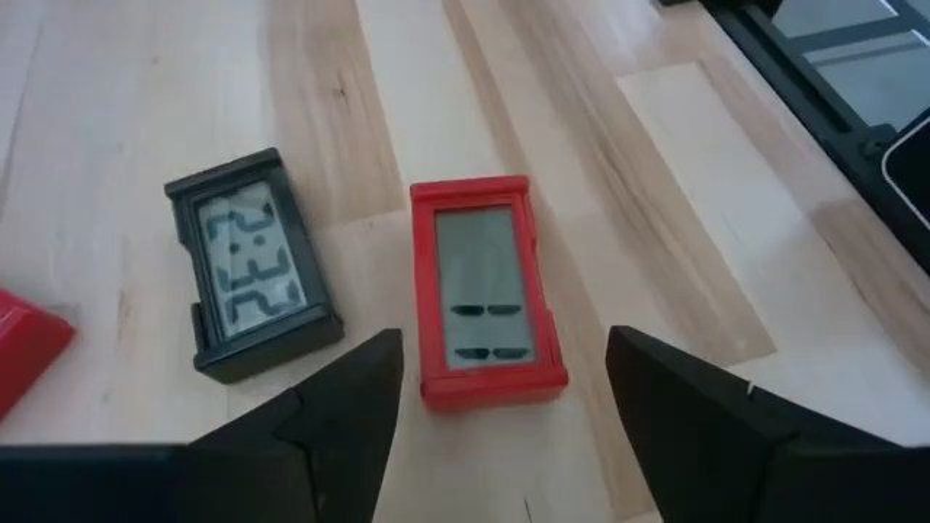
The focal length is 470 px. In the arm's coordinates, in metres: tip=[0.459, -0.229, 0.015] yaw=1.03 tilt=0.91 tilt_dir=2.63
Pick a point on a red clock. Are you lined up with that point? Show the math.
Red clock: pixel (484, 307)
Spot straight below the gripper: (510, 358)
Offset right in the image: about -0.007 m
Offset up in the image: about 0.015 m
Image right, in the arm's axes = (cos(yaw), sin(yaw)) = (cos(1.03), sin(1.03)) = (0.515, 0.857)
Image up, in the arm's axes = (-sin(yaw), cos(yaw)) = (-0.857, 0.515)
Move = offset right * image right + offset up * image up = -0.007 * (0.515, 0.857) + 0.015 * (-0.857, 0.515) = (-0.016, 0.002) m
New position = tip + move = (0.459, -0.229) + (-0.016, 0.002) = (0.443, -0.227) m
Length of the move = sqrt((-0.016)^2 + 0.002^2) = 0.016 m
Lined up (within 0.02 m)? 0.016 < 0.02, so yes
